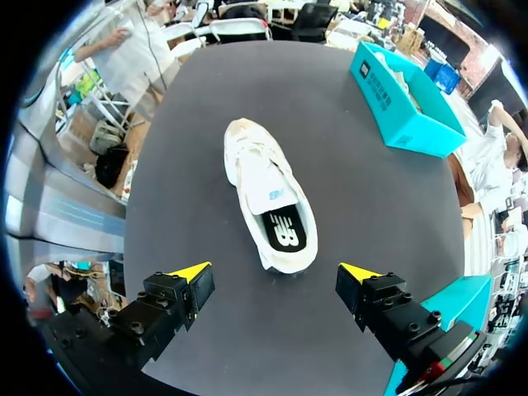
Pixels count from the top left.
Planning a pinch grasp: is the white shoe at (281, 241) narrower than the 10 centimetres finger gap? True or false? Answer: True
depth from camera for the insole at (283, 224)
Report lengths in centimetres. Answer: 26.6 centimetres
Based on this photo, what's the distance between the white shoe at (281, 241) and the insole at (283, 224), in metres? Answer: 0.026 metres
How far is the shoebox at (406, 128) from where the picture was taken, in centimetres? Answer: 28.2 centimetres
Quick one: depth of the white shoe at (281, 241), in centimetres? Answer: 25.9 centimetres
